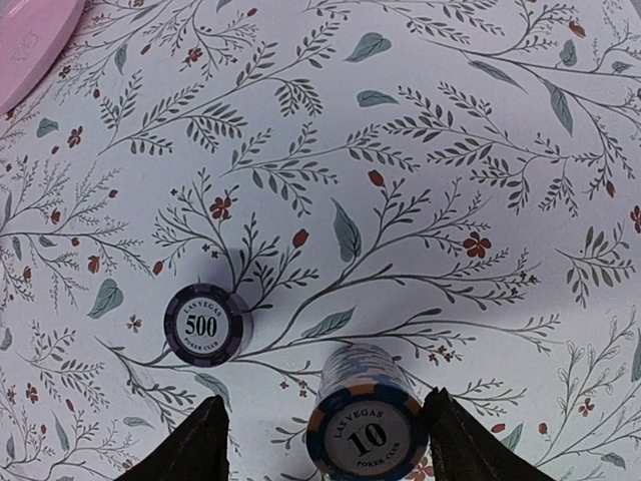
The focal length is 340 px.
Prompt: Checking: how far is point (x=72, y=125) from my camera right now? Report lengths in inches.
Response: Approx. 8.0 in

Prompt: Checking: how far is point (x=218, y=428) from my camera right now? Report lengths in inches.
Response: Approx. 3.4 in

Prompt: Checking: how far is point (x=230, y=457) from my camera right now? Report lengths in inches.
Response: Approx. 6.4 in

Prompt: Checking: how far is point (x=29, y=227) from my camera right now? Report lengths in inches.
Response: Approx. 7.7 in

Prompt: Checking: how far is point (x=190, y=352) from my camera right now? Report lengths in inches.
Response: Approx. 5.7 in

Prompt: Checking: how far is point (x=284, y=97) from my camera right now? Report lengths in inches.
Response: Approx. 7.4 in

